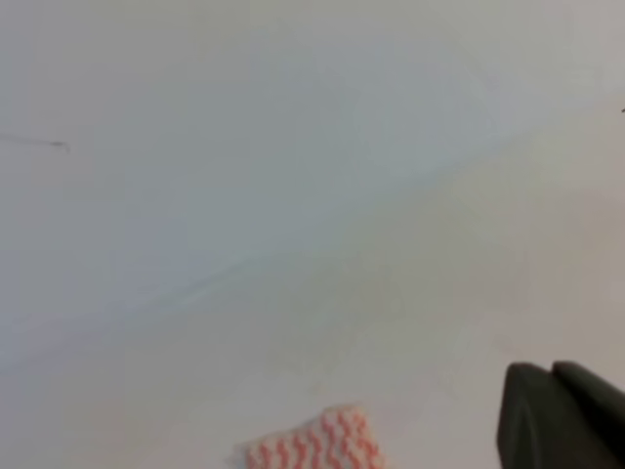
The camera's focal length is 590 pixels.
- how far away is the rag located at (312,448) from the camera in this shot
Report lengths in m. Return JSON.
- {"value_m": 0.391}
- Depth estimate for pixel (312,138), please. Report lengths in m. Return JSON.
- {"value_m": 0.452}
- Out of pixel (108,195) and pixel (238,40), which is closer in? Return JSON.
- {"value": "pixel (238,40)"}
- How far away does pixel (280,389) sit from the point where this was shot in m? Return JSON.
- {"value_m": 0.435}
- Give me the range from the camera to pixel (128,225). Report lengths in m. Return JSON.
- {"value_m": 0.494}
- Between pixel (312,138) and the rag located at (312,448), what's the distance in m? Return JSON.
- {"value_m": 0.224}
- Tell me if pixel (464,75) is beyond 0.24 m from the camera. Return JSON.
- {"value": true}
